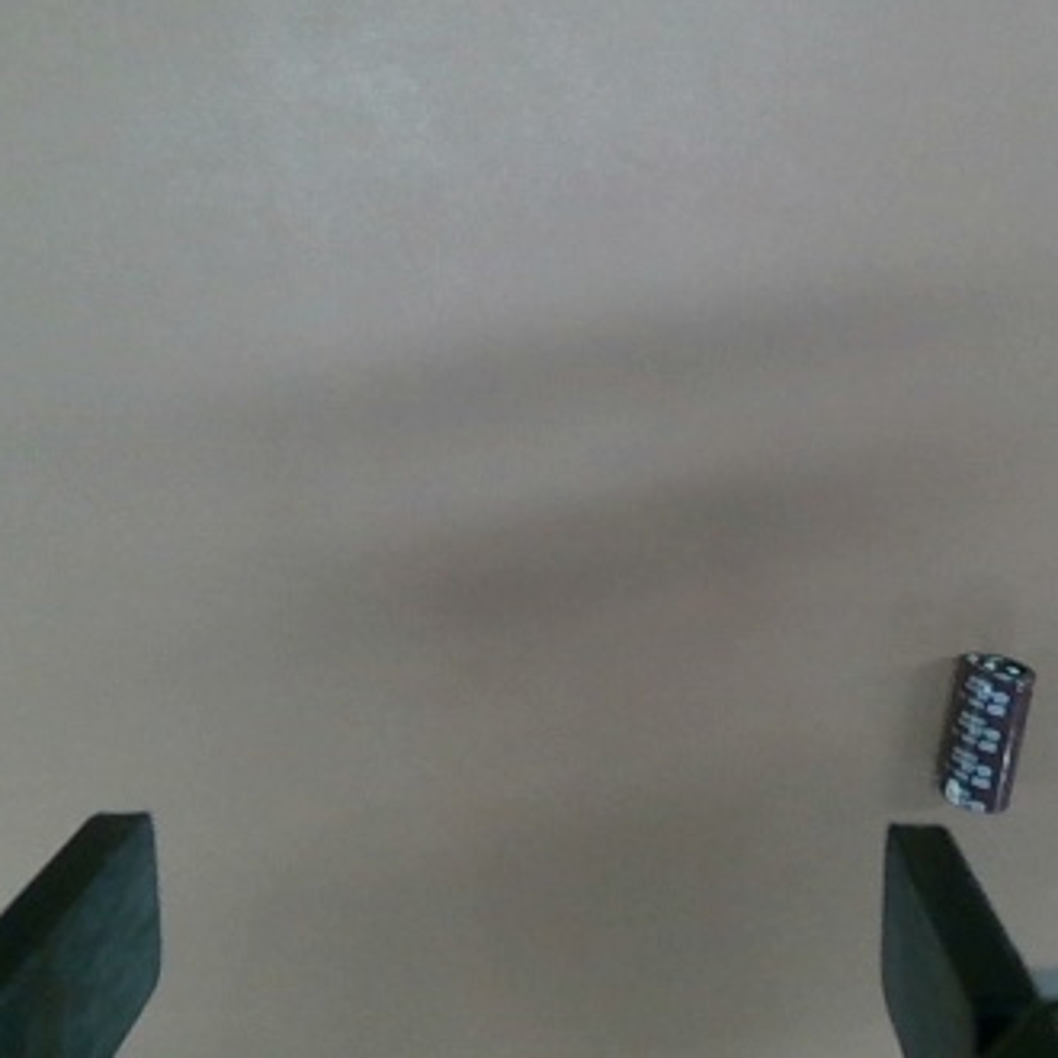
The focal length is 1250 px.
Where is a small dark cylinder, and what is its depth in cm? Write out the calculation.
Position in the image: (989, 732)
Opposite edges: (967, 811), (998, 656)
Size in pixels = √((998 − 967)² + (811 − 656)²) = 158 px
Real size ≈ 6.8 cm
Distance = focal length × real size / size in pixels = 1250 × 6.8 / 158 = 53.8 cm
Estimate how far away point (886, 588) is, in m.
0.536
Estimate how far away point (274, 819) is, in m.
0.532
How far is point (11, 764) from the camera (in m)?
0.519
